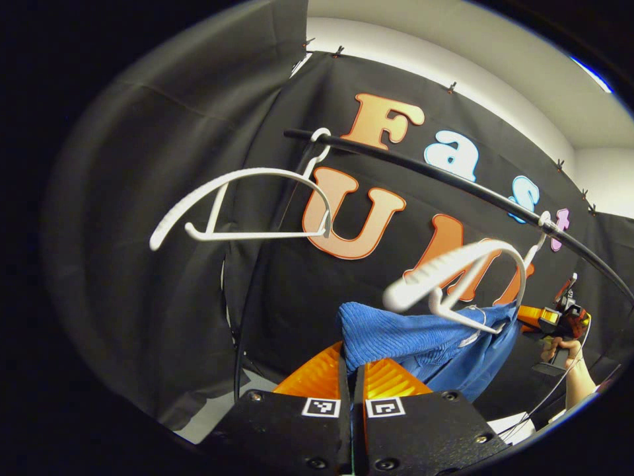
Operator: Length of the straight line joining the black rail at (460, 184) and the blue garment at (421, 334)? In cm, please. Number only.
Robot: 19.7
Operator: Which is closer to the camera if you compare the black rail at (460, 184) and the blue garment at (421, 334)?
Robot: blue garment
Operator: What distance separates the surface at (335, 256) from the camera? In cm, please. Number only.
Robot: 71.0
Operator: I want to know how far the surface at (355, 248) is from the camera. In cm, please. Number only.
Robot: 69.0
